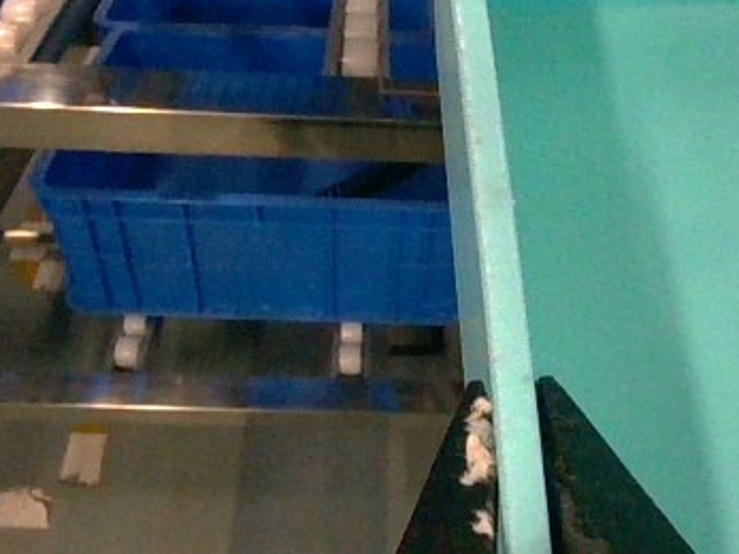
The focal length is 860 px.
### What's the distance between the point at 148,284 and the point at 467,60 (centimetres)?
83.1 centimetres.

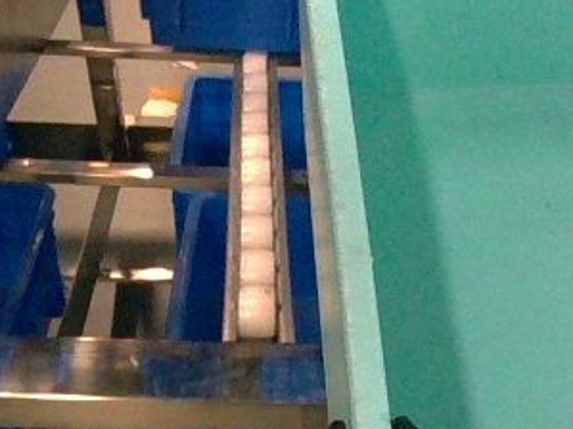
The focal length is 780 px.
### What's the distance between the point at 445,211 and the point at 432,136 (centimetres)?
2.5 centimetres.

